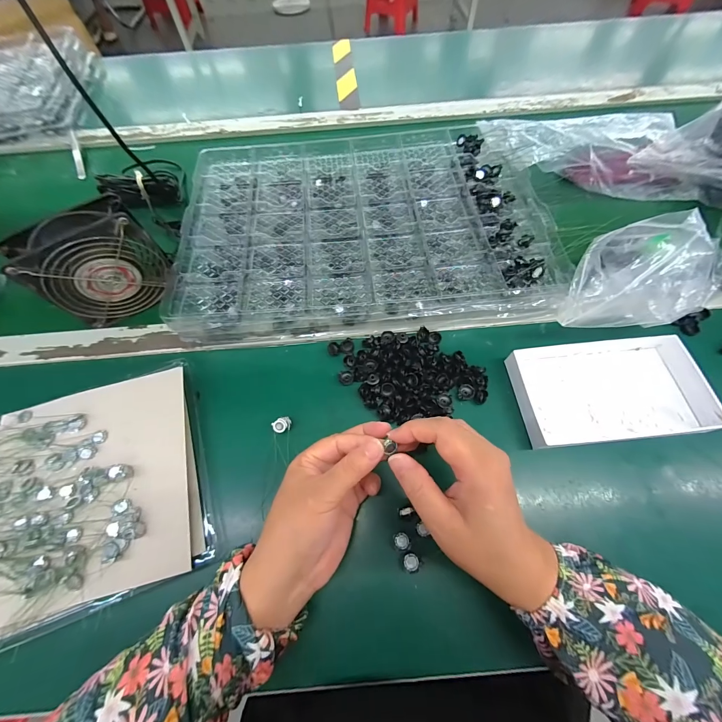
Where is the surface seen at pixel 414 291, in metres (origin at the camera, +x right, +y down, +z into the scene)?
(0.061, -0.079, 0.351)

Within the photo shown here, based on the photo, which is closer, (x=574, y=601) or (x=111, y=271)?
(x=574, y=601)

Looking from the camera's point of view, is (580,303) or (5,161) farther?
(5,161)

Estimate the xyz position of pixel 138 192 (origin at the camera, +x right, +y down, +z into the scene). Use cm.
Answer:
(-35.4, -26.8, 49.0)

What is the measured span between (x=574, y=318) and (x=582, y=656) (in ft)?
0.885

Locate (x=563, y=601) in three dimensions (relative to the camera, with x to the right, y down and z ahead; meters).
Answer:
(0.125, 0.149, 0.191)

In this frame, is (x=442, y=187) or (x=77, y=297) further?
(x=442, y=187)

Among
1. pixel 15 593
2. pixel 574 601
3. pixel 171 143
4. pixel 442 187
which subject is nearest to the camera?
pixel 574 601

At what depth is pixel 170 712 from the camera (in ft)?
0.585

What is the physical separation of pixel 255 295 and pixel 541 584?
0.350 m

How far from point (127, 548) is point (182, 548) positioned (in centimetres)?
4.8

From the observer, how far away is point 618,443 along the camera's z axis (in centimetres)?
30.2

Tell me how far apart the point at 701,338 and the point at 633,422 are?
147mm

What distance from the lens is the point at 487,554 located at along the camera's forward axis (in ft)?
0.612

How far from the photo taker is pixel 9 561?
0.258 meters

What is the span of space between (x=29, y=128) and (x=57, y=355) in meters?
0.529

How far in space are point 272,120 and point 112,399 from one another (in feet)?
1.861

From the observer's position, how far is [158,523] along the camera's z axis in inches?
10.62

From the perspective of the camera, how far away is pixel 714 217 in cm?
44.3

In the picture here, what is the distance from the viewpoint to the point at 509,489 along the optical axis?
196 millimetres

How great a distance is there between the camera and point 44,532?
0.269 metres

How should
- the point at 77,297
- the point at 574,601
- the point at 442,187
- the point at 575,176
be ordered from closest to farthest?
the point at 574,601, the point at 77,297, the point at 442,187, the point at 575,176

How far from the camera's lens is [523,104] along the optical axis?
22.47 inches
